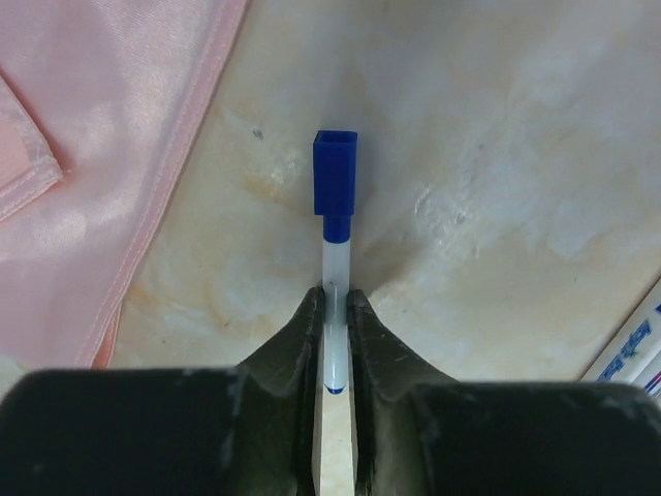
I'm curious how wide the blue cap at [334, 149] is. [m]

0.012 m

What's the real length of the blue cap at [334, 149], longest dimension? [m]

0.034 m

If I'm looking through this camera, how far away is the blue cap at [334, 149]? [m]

0.113 m

